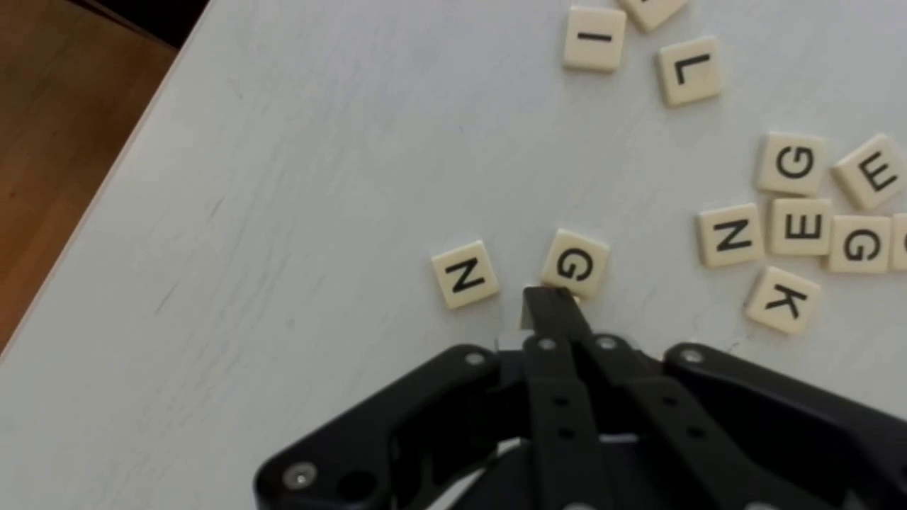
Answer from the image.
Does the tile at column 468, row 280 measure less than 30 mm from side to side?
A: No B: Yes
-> B
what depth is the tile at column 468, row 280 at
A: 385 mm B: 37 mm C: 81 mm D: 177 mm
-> D
